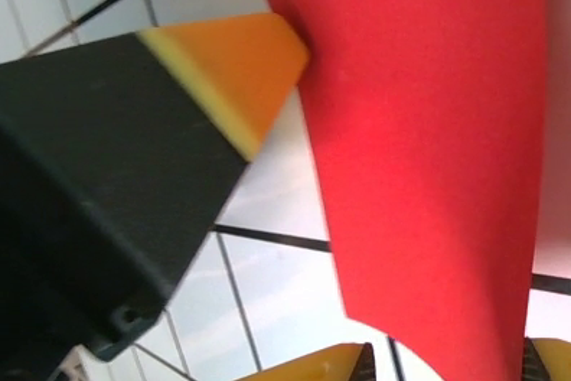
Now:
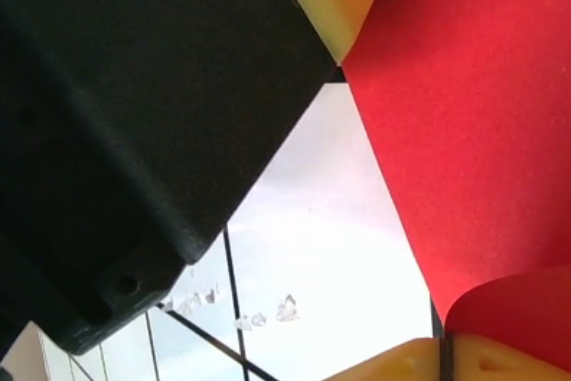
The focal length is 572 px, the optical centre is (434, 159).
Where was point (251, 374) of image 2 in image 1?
[223, 235]
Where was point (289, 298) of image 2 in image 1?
hidden
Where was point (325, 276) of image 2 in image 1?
hidden
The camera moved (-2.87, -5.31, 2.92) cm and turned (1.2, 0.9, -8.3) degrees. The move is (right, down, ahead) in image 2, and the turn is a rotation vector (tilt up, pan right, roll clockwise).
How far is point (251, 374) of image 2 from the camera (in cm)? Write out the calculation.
Match in image 1: (223, 235)
Lens distortion: small
With the camera's turn undone = (223, 235) rotated by (-1.2, -0.9, 8.3) degrees = (202, 215)
Parallax in y = 215 - 374 = -159 px
Pixels from centre = 215 - 159 = 56 px
Depth = (focal length * move down - pixels from centre * move ahead) / parallax = (572 * (-5.31) - 56 * 2.92) / (-159) = (-3037.32 - 163.52) / (-159) = -3200.84 / (-159) = 20.1 cm
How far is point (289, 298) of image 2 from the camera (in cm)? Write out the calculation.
Match in image 1: hidden, so can't triangulate
Depth: about 17.1 cm
